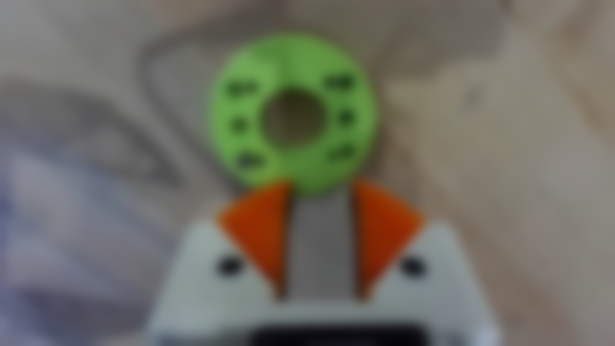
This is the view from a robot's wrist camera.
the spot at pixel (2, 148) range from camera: 20 centimeters
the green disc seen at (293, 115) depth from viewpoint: 20 centimeters
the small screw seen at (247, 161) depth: 19 centimeters
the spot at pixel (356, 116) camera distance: 20 centimeters
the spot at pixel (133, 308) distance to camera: 25 centimeters
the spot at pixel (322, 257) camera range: 24 centimeters
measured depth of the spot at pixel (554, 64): 20 centimeters
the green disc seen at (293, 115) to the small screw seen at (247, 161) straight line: 4 centimeters
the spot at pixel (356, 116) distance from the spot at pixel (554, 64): 12 centimeters
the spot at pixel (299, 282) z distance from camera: 25 centimeters
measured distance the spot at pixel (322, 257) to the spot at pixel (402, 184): 7 centimeters
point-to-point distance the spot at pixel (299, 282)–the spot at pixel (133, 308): 12 centimeters
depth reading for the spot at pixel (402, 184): 22 centimeters
